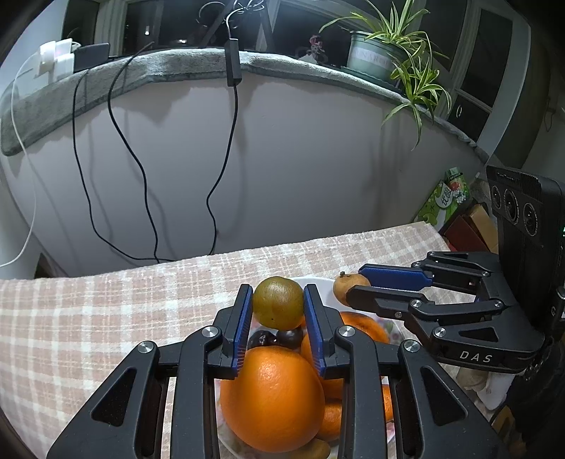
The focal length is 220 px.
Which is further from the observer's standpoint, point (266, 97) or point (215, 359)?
point (266, 97)

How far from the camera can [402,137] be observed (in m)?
0.413

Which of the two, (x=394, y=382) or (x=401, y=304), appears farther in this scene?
(x=401, y=304)

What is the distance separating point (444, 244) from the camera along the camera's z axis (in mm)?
323

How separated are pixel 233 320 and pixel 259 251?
6.34 inches

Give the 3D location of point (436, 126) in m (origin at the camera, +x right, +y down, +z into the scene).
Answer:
(0.424, -0.290, 0.411)

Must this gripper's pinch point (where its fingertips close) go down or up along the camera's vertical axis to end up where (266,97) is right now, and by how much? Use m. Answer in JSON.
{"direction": "up", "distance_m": 0.237}

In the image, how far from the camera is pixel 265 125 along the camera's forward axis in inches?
12.25

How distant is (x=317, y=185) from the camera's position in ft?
1.482

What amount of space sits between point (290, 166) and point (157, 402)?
1.289 ft

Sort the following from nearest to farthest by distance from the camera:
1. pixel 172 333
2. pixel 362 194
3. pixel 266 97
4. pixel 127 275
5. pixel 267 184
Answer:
1. pixel 172 333
2. pixel 127 275
3. pixel 266 97
4. pixel 267 184
5. pixel 362 194

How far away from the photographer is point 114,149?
23.9 cm

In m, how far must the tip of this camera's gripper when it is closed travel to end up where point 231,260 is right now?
0.112

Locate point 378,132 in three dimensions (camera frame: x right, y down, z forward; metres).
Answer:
(0.211, -0.215, 0.385)

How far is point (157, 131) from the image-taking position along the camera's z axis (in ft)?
0.830

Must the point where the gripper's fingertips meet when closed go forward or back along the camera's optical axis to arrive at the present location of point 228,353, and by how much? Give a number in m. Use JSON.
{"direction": "back", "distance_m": 0.059}

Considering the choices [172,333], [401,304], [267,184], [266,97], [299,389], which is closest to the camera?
[299,389]

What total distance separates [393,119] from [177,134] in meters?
0.418

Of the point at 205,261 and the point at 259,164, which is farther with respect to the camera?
the point at 259,164

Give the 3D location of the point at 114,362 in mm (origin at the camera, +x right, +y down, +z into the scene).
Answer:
(-145, 113, 125)

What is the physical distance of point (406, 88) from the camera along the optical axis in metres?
0.227

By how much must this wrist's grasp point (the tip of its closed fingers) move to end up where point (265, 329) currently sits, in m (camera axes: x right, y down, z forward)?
(-0.010, 0.041, 0.031)

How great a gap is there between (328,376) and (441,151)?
2.371 feet

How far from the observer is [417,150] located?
1.525ft

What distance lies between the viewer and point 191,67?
19.8cm

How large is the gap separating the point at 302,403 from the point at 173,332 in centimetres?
13.0

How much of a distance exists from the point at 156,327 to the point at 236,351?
5.38 inches
